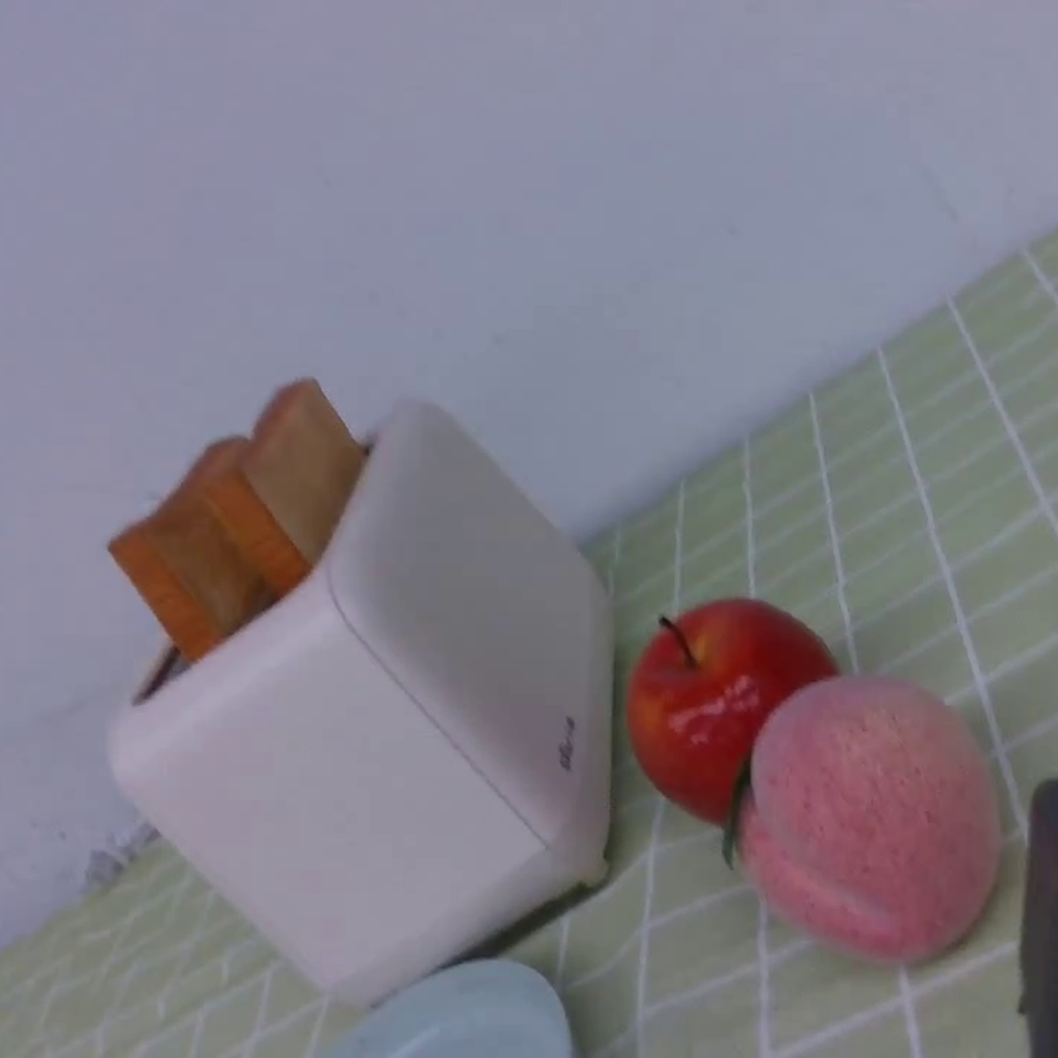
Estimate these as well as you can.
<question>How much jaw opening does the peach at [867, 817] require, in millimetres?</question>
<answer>approximately 71 mm</answer>
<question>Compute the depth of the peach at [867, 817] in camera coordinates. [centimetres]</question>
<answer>approximately 36.5 cm</answer>
